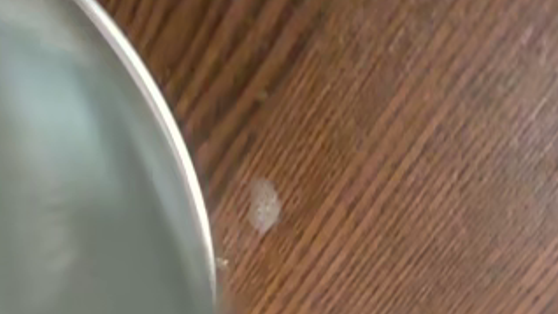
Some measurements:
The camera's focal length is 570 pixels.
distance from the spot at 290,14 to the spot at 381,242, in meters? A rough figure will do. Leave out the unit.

0.06

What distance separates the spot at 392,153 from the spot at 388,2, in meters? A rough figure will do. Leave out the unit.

0.03

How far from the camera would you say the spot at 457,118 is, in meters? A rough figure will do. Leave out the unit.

0.13

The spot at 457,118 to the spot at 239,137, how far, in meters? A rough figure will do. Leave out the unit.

0.05

